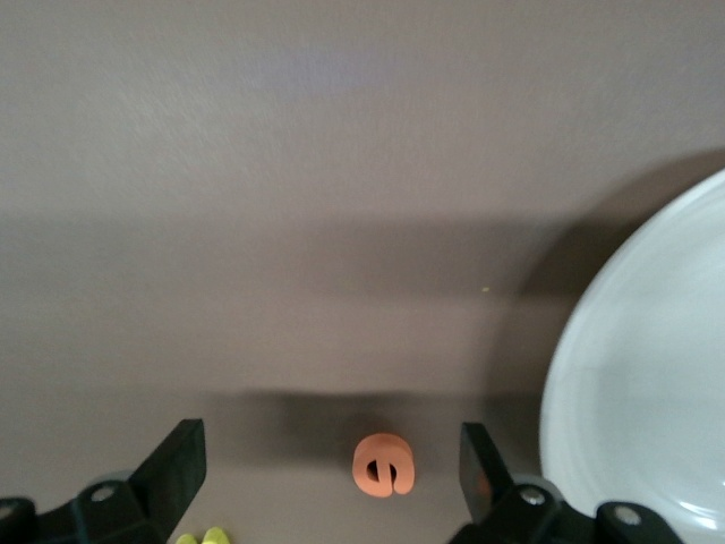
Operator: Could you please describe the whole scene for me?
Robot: A plain, greyish-beige surface fills most of the view, with soft shadows falling across it. A round white dish is partly visible on the right, and a small orange piece shaped like a rounded letter lies near the bottom between two black gripper fingers. A bit of something yellow peeks in at the bottom edge.
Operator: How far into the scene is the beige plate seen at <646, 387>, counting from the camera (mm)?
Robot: ~172 mm
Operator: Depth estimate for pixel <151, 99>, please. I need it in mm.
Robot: ~160 mm
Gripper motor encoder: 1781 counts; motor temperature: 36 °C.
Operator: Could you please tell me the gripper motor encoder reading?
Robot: 1781 counts
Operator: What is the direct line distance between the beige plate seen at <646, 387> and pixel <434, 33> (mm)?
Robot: ~157 mm
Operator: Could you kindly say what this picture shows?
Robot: It shows a robot gripper's black fingers over a plain surface with a small orange letter-like piece between them and part of a round white dish to the right.
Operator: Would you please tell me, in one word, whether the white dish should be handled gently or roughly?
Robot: Gently
